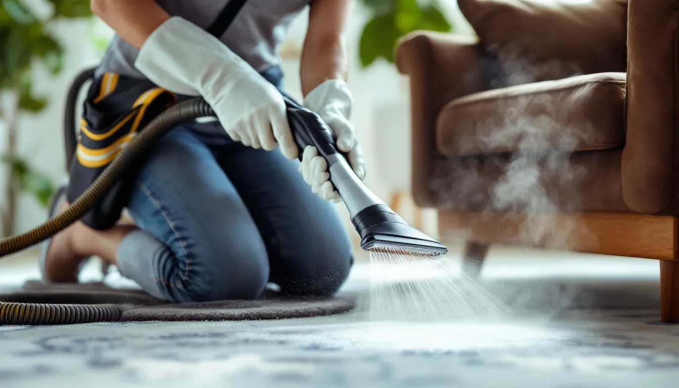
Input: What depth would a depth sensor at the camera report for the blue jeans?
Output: 1.80 m
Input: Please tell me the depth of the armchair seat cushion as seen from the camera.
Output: 1.84 m
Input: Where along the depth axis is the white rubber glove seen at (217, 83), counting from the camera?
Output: 1.73 m
